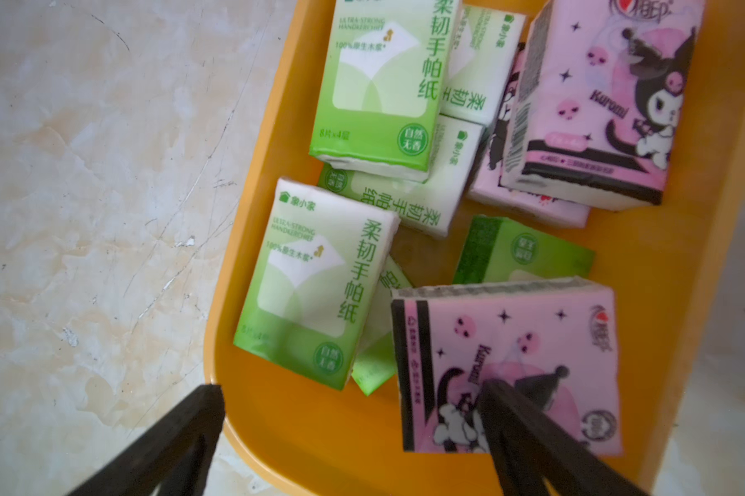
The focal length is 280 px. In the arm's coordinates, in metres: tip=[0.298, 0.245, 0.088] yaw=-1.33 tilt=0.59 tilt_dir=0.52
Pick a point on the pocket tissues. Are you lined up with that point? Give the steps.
Pocket tissues: at (317, 281)
Where the gripper would land: (365, 363)
Offset right in the picture ≈ -0.017 m
Offset up in the picture ≈ 0.039 m
Picture right, in the arm's axes = (cos(yaw), sin(yaw)) = (cos(-1.33), sin(-1.33)) = (0.238, -0.971)
Picture up, in the arm's axes = (-sin(yaw), cos(yaw)) = (0.971, 0.238)
Move = offset right × picture right + offset up × picture up = -0.017 × (0.238, -0.971) + 0.039 × (0.971, 0.238) = (0.034, 0.026) m
New position = tip + move = (0.298, 0.245) + (0.034, 0.026) = (0.332, 0.271) m
Length of the move = √(0.034² + 0.026²) = 0.043 m
Lined up (within 0.02 m)? 0.043 ≥ 0.02, so no
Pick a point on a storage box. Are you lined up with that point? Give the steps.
Storage box: at (312, 431)
Where the gripper would land: (365, 363)
Offset right in the picture ≈ -0.023 m
Offset up in the picture ≈ -0.026 m
Picture right, in the arm's axes = (cos(yaw), sin(yaw)) = (cos(-1.33), sin(-1.33)) = (0.238, -0.971)
Picture up, in the arm's axes = (-sin(yaw), cos(yaw)) = (0.971, 0.238)
Move = offset right × picture right + offset up × picture up = -0.023 × (0.238, -0.971) + (-0.026) × (0.971, 0.238) = (-0.031, 0.016) m
New position = tip + move = (0.298, 0.245) + (-0.031, 0.016) = (0.267, 0.261) m
Length of the move = √((-0.031)² + 0.016²) = 0.035 m
Lined up (within 0.02 m)? 0.035 ≥ 0.02, so no
